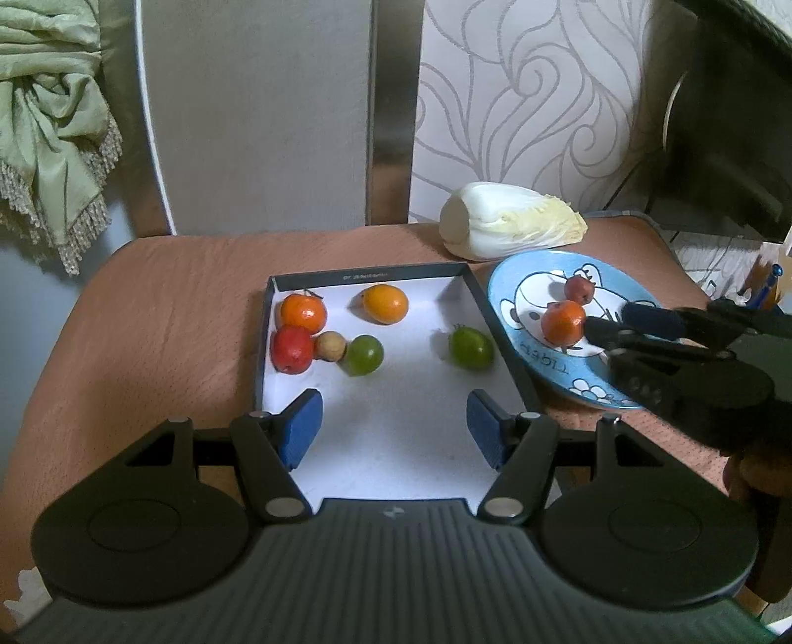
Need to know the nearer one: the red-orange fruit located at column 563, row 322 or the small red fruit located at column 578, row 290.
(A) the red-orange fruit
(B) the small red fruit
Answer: A
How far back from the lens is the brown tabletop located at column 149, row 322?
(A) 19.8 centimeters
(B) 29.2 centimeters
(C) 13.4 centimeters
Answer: B
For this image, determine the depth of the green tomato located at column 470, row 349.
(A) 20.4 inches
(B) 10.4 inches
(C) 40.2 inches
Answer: B
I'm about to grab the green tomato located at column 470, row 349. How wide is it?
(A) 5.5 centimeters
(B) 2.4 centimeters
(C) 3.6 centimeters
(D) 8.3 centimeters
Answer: C
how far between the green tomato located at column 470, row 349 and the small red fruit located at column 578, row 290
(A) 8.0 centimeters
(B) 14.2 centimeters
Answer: B
